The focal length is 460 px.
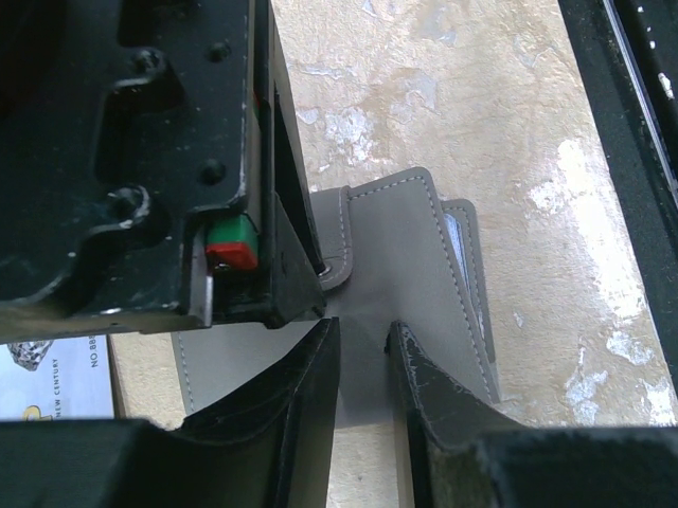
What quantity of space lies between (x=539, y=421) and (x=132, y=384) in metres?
0.156

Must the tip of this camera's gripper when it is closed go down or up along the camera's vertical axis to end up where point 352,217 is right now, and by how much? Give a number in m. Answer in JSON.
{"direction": "up", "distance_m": 0.038}

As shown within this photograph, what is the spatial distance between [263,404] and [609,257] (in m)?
0.125

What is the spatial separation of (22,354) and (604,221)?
0.233 meters

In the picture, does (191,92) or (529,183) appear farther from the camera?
(529,183)

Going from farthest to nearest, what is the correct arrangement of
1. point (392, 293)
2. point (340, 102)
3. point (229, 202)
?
1. point (340, 102)
2. point (392, 293)
3. point (229, 202)

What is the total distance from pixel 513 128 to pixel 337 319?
0.307 feet

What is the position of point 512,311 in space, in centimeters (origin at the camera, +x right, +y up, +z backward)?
(6.0, -2.0, -15.2)

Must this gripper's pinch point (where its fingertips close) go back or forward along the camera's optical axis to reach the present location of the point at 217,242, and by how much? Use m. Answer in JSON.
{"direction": "back", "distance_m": 0.084}

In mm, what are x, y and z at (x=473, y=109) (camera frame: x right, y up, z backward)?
(50, 54, -166)

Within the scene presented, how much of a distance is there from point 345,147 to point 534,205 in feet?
0.244

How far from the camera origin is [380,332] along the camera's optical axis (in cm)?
15.2

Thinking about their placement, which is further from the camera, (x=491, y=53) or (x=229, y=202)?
(x=491, y=53)

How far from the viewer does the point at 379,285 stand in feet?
0.501

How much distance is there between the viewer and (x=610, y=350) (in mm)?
141

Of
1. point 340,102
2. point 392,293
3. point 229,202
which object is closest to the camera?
point 229,202

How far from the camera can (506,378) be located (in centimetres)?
14.9

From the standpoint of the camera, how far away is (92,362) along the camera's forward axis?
0.193m

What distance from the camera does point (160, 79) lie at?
6.4 cm

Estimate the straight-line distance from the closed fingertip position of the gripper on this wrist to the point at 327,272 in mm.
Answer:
24

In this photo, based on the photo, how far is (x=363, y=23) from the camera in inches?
7.23

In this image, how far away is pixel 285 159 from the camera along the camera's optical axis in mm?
109

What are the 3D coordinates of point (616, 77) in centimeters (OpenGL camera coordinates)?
(10.2, 6.5, -15.7)

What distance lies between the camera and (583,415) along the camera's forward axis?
0.463 feet

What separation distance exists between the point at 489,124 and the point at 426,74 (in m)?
0.032

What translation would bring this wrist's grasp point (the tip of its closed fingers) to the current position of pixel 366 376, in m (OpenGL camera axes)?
(0.001, -0.016, -0.004)
